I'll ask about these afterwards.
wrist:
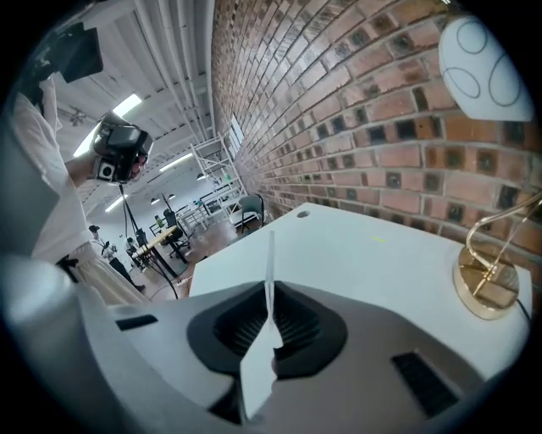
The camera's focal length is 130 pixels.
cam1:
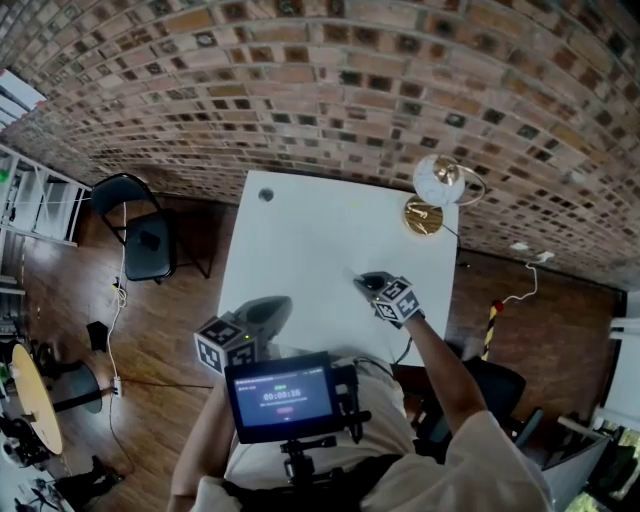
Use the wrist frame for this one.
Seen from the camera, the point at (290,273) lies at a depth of 29.1 cm.
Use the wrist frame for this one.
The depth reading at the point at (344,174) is 40.7 cm.
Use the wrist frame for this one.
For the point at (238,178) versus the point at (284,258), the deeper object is the point at (238,178).
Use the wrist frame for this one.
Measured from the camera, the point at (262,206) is 120.2 cm away.
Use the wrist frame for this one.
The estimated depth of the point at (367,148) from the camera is 28.4 cm.
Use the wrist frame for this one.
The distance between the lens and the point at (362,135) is 27.5 cm.
